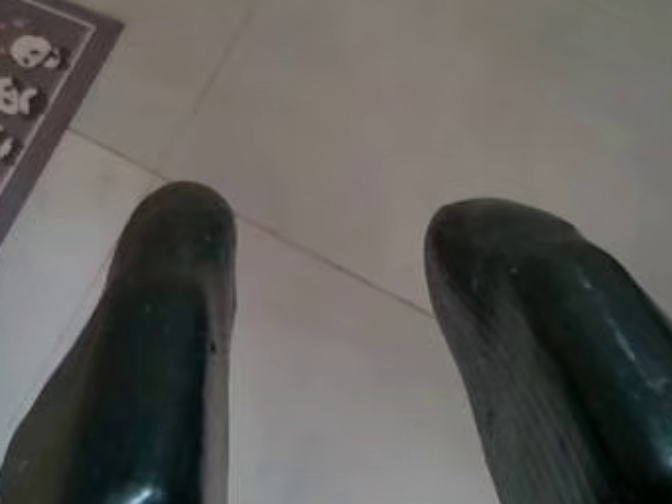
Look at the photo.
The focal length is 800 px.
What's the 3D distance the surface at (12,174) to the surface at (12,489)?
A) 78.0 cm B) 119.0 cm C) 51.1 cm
A
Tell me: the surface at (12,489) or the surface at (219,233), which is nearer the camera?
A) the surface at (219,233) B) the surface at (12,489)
B
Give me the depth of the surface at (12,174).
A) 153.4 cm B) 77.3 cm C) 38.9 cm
B
